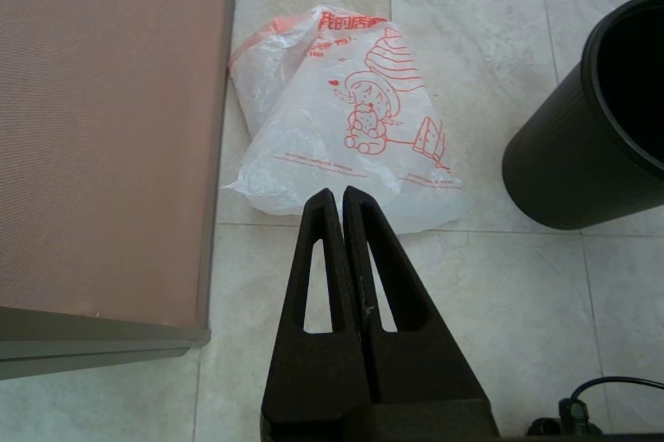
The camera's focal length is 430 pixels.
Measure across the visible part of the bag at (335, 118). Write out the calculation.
Real size: about 31.6 cm
Endpoints: (244, 116), (441, 121)
Size in the image = sqrt((441 - 244)^2 + (121 - 116)^2) = 197 px
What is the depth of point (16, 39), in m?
0.221
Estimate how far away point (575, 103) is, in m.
0.501
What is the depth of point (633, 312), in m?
0.683
